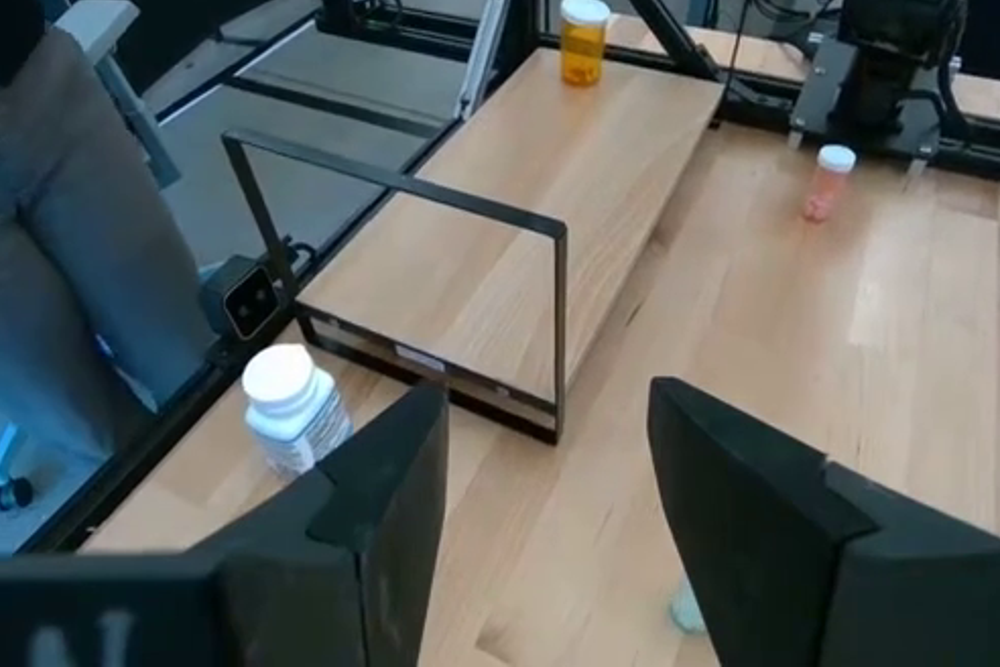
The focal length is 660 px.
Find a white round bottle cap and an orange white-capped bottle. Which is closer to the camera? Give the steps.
White round bottle cap: pixel (281, 369), depth ≈ 36.7 cm
Orange white-capped bottle: pixel (836, 159), depth ≈ 51.5 cm
Compare the depths: 36.7 < 51.5
Answer: white round bottle cap
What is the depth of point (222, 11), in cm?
287.3
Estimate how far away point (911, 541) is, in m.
0.06
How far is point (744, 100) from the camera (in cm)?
64.9
